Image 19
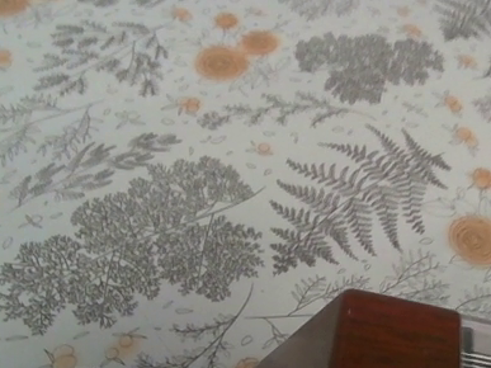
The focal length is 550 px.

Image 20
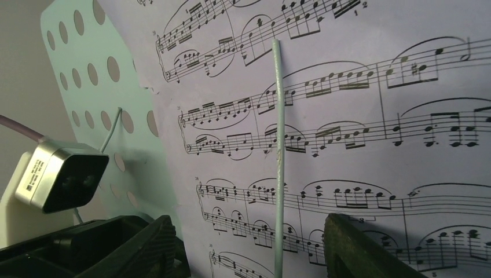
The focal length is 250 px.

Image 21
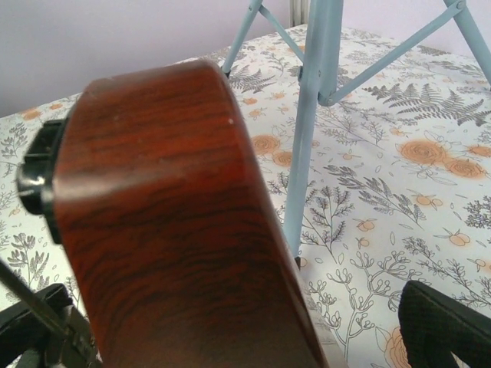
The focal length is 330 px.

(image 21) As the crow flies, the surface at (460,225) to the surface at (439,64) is 0.35 m.
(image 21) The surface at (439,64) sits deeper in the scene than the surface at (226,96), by 0.47 m.
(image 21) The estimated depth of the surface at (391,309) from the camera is 0.23 m.
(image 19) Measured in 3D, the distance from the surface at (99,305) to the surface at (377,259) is 0.16 m.
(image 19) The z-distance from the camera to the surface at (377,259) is 0.34 m.
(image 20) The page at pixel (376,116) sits 0.08 m from the camera.
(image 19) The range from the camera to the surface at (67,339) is 0.31 m.
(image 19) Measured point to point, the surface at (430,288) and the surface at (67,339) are 0.21 m apart.
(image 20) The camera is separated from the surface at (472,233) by 0.08 m.
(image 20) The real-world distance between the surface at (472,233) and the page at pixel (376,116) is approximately 0.05 m.
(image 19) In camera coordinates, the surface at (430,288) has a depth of 0.32 m.
